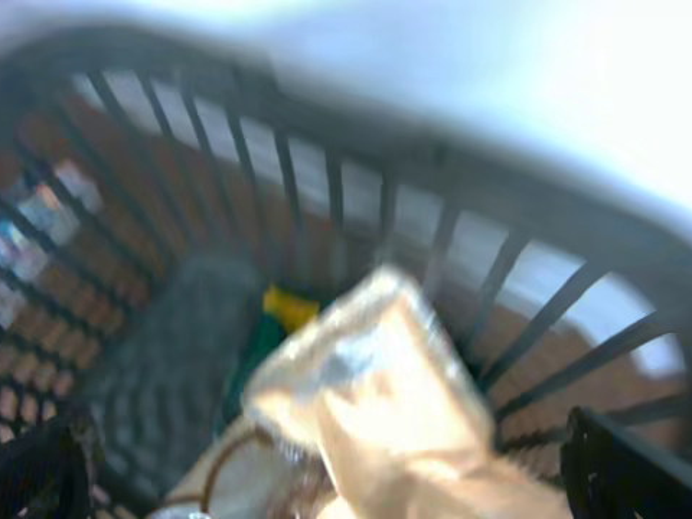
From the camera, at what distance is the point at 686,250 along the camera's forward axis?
0.192 metres

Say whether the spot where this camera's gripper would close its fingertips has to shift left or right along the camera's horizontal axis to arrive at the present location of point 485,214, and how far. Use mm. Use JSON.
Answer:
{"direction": "right", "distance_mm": 72}

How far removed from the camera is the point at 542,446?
31.3cm

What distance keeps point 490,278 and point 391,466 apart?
0.127m

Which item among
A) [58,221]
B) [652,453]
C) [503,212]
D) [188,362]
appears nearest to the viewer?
[652,453]

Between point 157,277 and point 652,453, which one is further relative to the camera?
point 157,277

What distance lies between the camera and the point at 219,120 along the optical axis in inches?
11.32

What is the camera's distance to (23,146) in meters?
0.297

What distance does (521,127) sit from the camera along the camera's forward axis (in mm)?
289

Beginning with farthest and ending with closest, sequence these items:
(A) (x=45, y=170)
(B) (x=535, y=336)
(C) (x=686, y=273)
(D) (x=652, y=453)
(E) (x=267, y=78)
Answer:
(A) (x=45, y=170) → (B) (x=535, y=336) → (E) (x=267, y=78) → (C) (x=686, y=273) → (D) (x=652, y=453)

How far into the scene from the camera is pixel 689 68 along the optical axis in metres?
0.214

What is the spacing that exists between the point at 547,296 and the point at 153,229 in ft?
1.087

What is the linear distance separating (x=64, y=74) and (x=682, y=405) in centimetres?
38.1

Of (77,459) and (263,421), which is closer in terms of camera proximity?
(77,459)

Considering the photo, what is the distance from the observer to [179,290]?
457 mm

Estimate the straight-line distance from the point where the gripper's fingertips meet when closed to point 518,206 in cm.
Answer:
16.2

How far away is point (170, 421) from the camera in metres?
0.404

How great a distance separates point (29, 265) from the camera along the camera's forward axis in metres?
0.330

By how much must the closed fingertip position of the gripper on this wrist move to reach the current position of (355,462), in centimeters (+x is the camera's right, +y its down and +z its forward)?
(0.9, 8.7, 18.6)

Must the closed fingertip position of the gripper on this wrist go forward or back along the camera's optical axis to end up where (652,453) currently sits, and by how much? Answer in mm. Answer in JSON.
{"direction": "back", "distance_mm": 21}

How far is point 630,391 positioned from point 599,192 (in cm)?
10.2

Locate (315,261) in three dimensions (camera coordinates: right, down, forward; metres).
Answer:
(-0.025, 0.002, 0.378)

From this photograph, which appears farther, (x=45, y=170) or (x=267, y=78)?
(x=45, y=170)

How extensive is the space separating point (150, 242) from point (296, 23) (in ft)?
0.762

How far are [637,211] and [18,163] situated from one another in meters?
0.354

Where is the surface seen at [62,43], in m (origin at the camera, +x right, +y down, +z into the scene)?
(-0.177, -0.134, 0.283)

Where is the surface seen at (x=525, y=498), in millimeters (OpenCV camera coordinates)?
(101, 134, 264)
